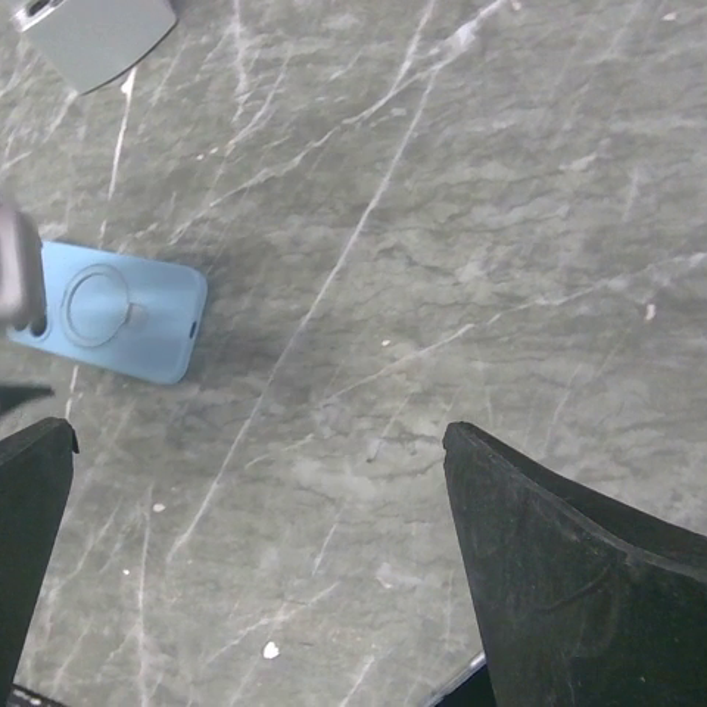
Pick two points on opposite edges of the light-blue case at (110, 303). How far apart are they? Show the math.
Real span ≈ 7.4 cm
Endpoints: (94, 365), (124, 255)
Span in the image = √((124 - 94)² + (365 - 255)²) = 114 px
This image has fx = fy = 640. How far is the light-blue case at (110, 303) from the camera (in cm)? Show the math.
Distance from the camera = focal length · real span / span in the image = 640 · 7.4 / 114 = 41.5 cm
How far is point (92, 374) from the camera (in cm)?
43.0
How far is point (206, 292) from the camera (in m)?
0.40
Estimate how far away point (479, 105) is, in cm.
35.4
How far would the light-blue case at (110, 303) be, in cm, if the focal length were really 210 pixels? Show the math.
Distance from the camera = focal length · real span / span in the image = 210 · 7.4 / 114 = 13.6 cm
